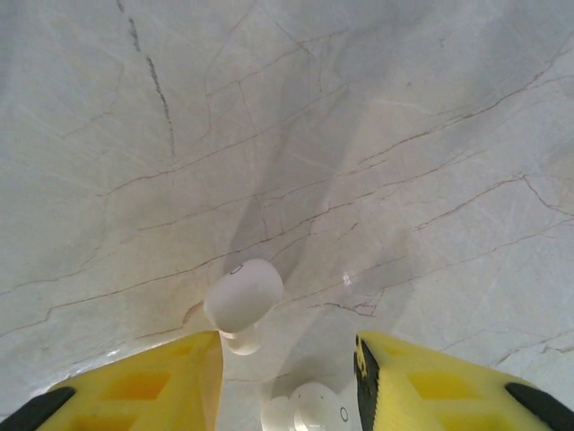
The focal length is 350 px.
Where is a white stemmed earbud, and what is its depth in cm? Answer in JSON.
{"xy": [242, 296], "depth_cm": 9.3}
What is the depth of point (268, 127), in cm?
9.1
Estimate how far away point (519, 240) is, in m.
0.117
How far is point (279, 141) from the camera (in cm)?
9.2
